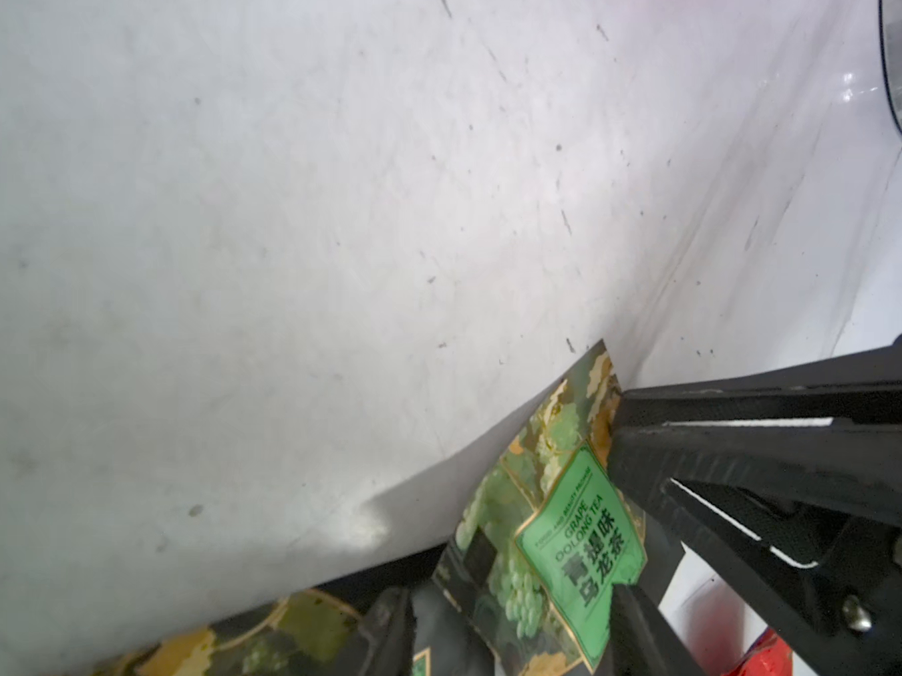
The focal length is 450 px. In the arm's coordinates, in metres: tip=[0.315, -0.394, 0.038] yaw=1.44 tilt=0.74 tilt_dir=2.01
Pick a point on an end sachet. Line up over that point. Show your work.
End sachet: at (558, 558)
Going straight down, the gripper lands at: (465, 576)
Offset right in the picture ≈ 0.022 m
Offset up in the picture ≈ 0.000 m
Picture right, in the arm's axes = (cos(yaw), sin(yaw)) = (cos(1.44), sin(1.44)) = (0.130, 0.991)
Picture up, in the arm's axes = (-sin(yaw), cos(yaw)) = (-0.991, 0.130)
Move = offset right * picture right + offset up * picture up = 0.022 * (0.130, 0.991) + 0.000 * (-0.991, 0.130) = (0.003, 0.022) m
Goal = tip + move = (0.315, -0.394) + (0.003, 0.022) = (0.318, -0.372) m
Distance to move = sqrt(0.003^2 + 0.022^2) = 0.022 m
Lined up to begin with (within 0.02 m)? 0.022 >= 0.02, so no
